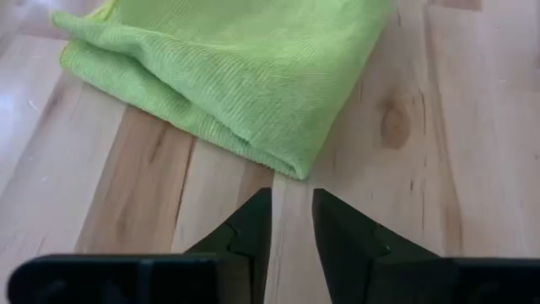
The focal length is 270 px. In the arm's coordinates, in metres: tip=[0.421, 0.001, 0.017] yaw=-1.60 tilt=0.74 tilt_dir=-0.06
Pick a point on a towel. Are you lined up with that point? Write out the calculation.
Towel: pixel (240, 67)
Spot straight below the gripper: (290, 215)
Gap right in the image ≈ -0.024 m
Gap up in the image ≈ 0.059 m
Image right, in the arm's axes = (cos(yaw), sin(yaw)) = (cos(-1.60), sin(-1.60)) = (-0.029, -1.000)
Image up, in the arm's axes = (-sin(yaw), cos(yaw)) = (1.000, -0.029)
Move = gap right × image right + gap up × image up = -0.024 × (-0.029, -1.000) + 0.059 × (1.000, -0.029) = (0.060, 0.022) m
New position = tip + move = (0.421, 0.001) + (0.060, 0.022) = (0.481, 0.023) m
Distance to move = √(0.060² + 0.022²) = 0.064 m
Lined up (within 0.02 m)? 0.064 ≥ 0.02, so no
